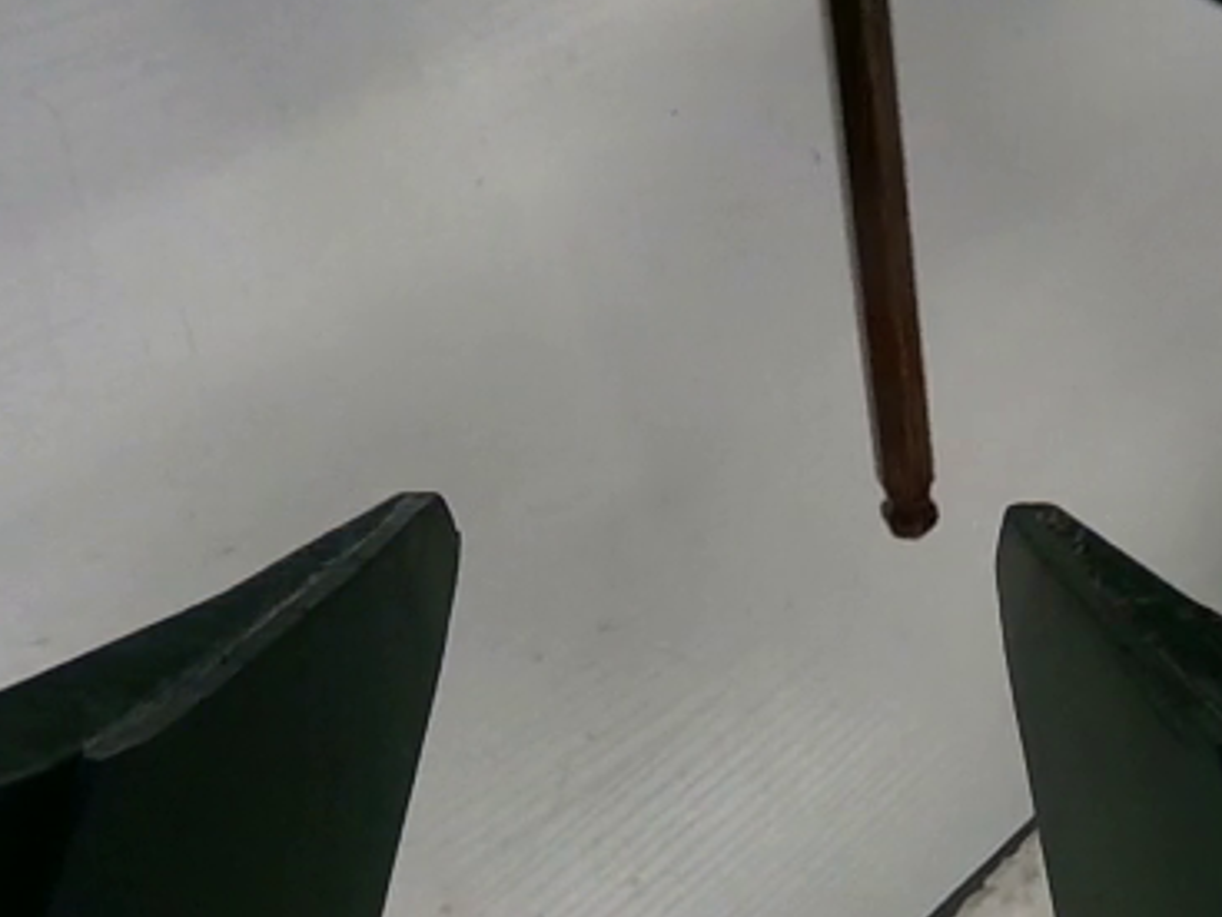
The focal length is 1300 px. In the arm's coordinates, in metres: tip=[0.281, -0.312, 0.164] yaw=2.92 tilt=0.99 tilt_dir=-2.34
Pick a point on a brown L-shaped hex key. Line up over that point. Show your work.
Brown L-shaped hex key: pixel (888, 207)
Where the gripper would land: (318, 413)
Error right in the image ≈ 0.028 m
Error up in the image ≈ 0.037 m
Image right, in the arm's axes = (cos(yaw), sin(yaw)) = (cos(2.92), sin(2.92)) = (-0.976, 0.220)
Image up, in the arm's axes = (-sin(yaw), cos(yaw)) = (-0.220, -0.976)
Move = error right × image right + error up × image up = 0.028 × (-0.976, 0.220) + 0.037 × (-0.220, -0.976) = (-0.035, -0.030) m
Goal = tip + move = (0.281, -0.312) + (-0.035, -0.030) = (0.246, -0.342) m
Length of the move = √((-0.035)² + (-0.030)²) = 0.046 m
Lined up before the move (within 0.02 m)? 0.046 ≥ 0.02, so no
